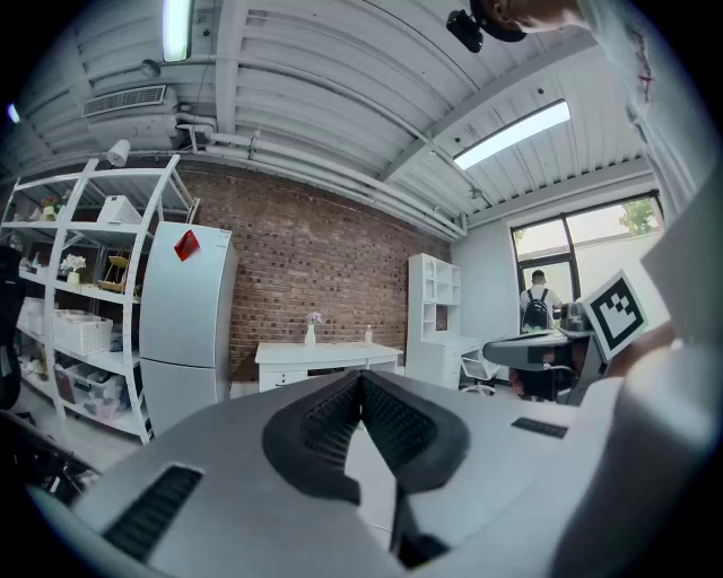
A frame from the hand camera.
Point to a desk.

x=329, y=358

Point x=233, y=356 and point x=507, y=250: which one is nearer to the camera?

point x=233, y=356

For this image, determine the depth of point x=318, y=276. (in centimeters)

178

